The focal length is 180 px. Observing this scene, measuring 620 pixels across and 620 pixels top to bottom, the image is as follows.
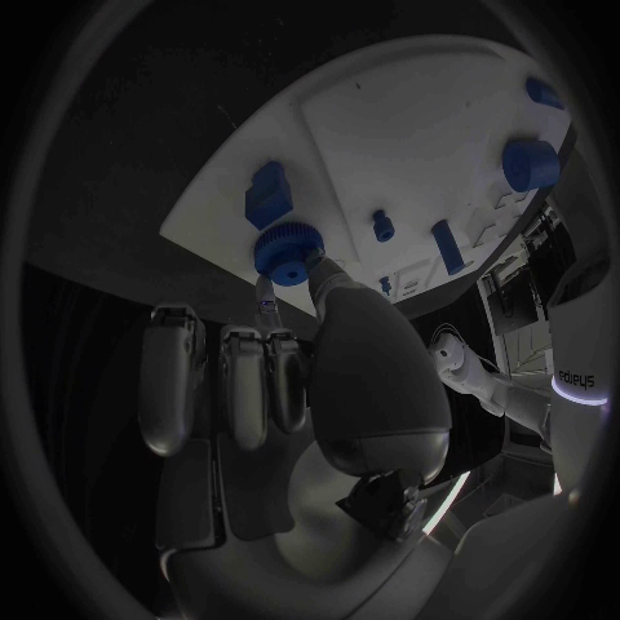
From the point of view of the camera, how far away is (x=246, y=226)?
0.117 m

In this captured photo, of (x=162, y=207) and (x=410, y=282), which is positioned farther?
(x=410, y=282)

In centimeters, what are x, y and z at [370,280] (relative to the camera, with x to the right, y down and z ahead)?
(9.2, -3.2, 23.7)

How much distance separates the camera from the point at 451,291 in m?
0.409

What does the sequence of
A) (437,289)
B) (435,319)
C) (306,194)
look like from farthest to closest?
(435,319) > (437,289) > (306,194)

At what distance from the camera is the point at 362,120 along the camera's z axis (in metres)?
0.056

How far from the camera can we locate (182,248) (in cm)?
12.3

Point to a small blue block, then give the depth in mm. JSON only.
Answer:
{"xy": [268, 194], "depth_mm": 73}

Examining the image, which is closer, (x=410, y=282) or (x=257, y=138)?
(x=257, y=138)

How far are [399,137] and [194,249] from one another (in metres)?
0.153

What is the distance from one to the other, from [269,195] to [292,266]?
0.065 metres

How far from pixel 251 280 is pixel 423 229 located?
0.578ft

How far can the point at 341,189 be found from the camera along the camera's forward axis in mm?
88

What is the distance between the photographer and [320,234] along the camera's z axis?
0.458 ft

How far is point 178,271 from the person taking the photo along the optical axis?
5.71 inches

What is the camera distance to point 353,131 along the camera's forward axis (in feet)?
0.196

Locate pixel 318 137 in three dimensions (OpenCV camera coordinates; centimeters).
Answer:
(0.5, -6.0, 6.1)

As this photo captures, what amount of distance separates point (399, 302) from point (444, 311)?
115.7cm
